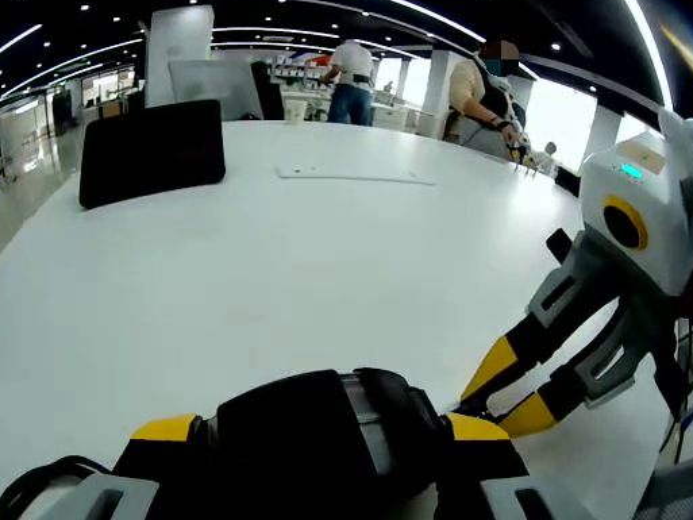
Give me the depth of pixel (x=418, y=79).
5.198m
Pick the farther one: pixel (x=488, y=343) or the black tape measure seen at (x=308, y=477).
pixel (x=488, y=343)
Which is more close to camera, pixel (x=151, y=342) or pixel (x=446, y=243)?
pixel (x=151, y=342)
